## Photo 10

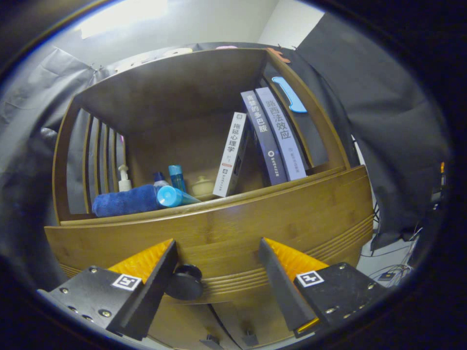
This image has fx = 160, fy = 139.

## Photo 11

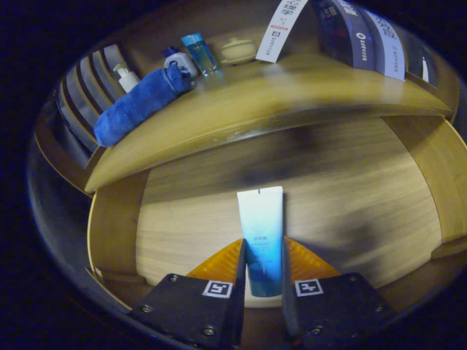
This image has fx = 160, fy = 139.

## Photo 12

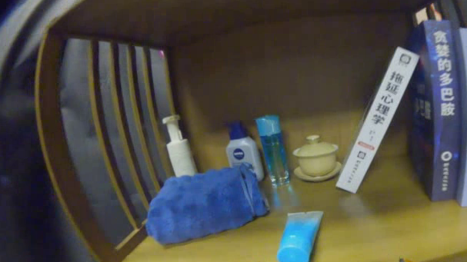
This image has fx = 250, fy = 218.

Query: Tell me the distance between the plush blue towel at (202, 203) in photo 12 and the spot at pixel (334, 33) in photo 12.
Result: 0.431 m
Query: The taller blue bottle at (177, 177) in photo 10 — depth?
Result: 0.454 m
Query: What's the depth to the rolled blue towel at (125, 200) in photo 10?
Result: 0.264 m
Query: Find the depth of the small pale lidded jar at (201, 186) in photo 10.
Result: 0.431 m
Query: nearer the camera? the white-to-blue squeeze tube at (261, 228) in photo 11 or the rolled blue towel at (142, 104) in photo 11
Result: the white-to-blue squeeze tube
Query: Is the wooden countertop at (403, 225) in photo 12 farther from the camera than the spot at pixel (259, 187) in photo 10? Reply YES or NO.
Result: NO
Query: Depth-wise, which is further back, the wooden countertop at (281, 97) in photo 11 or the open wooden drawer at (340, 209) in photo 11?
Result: the open wooden drawer
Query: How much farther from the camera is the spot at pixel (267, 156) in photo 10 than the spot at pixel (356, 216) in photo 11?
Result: 0.196 m
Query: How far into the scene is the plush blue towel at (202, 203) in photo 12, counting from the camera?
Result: 0.317 m
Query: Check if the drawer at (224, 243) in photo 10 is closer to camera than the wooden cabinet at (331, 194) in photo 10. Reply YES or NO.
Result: YES
